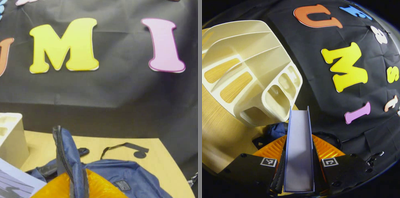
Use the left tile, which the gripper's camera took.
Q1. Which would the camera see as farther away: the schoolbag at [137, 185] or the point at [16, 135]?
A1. The point at [16, 135]

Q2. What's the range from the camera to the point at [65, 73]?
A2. 588 mm

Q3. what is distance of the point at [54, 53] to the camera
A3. 587 mm

